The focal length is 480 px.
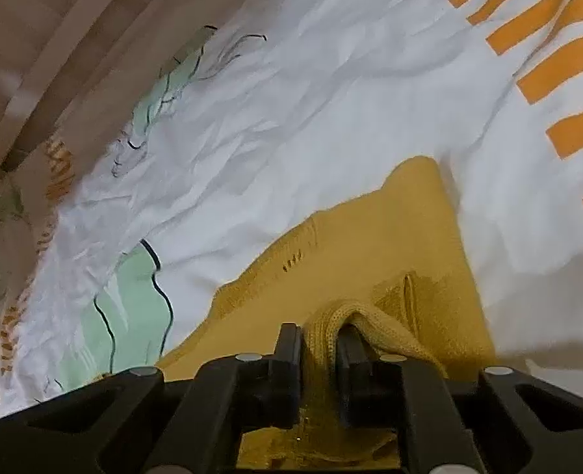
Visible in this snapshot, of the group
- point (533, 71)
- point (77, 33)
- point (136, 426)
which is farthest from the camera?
point (77, 33)

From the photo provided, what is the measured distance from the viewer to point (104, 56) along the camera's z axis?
97.8 cm

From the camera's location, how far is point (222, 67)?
49.7 cm

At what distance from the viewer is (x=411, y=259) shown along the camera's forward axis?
167 mm

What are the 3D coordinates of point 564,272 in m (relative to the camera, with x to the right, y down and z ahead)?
(0.080, 0.011, 0.127)

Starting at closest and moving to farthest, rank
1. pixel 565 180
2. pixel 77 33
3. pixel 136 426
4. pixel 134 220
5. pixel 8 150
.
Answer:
pixel 136 426
pixel 565 180
pixel 134 220
pixel 77 33
pixel 8 150

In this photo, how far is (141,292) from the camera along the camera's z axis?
340 millimetres

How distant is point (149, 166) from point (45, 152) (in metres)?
0.652

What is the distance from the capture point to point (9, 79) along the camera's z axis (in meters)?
1.045

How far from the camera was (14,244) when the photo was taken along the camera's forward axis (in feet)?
2.918

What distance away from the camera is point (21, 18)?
36.71 inches

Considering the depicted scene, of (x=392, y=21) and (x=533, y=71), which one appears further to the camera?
(x=392, y=21)

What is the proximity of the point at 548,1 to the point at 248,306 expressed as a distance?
202mm

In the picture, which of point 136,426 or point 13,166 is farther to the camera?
point 13,166

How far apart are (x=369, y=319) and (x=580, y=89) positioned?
0.372 ft

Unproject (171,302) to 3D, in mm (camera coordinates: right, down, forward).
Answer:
(-77, 41, 303)

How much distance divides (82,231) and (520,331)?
24.51 inches

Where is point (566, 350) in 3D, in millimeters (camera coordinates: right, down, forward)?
(75, 31, 115)

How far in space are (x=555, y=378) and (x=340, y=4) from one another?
31.5cm

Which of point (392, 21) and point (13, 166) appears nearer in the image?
point (392, 21)

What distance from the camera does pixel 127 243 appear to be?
465 mm

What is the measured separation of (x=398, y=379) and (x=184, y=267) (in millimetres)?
230

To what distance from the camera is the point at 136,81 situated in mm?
852
